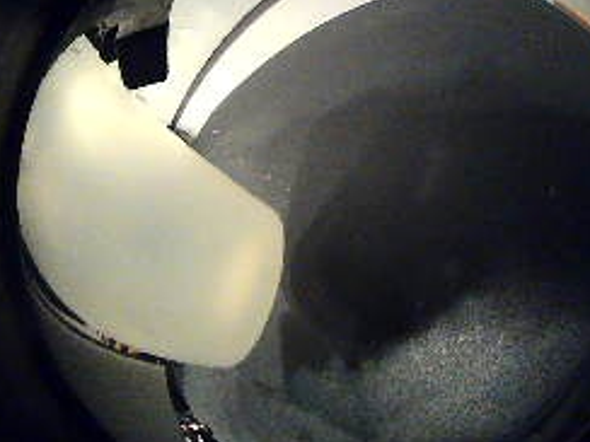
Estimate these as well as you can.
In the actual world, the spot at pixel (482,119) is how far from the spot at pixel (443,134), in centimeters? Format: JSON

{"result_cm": 2.6}

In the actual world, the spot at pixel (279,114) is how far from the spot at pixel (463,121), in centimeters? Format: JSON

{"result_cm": 19.8}

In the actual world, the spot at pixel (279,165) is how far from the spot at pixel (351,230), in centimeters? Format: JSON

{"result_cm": 9.9}

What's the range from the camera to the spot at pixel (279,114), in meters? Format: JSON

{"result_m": 0.206}

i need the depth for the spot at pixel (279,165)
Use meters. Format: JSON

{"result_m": 0.164}

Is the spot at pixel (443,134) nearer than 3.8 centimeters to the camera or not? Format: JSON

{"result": false}

